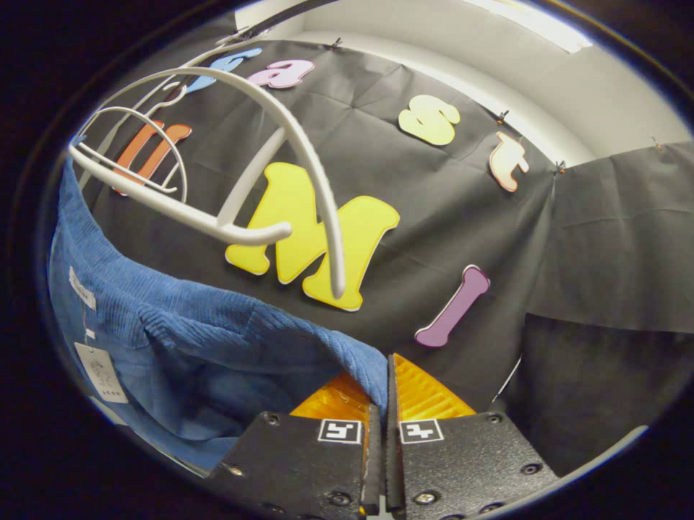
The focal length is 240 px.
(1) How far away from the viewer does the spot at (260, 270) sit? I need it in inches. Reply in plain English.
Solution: Depth: 20.0 in.
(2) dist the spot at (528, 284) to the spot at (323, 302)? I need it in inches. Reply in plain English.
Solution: It's about 26.6 in.
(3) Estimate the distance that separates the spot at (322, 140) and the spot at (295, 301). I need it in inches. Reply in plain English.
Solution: Somewhere around 18.1 in.
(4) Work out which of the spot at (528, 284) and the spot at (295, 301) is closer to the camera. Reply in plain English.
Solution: the spot at (295, 301)
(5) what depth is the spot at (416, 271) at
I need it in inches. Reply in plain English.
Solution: 21.7 in, roughly.
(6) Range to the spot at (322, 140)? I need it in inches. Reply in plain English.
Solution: I'd estimate 20.9 in.
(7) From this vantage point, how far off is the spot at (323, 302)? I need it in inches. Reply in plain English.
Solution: Looks like 20.5 in.
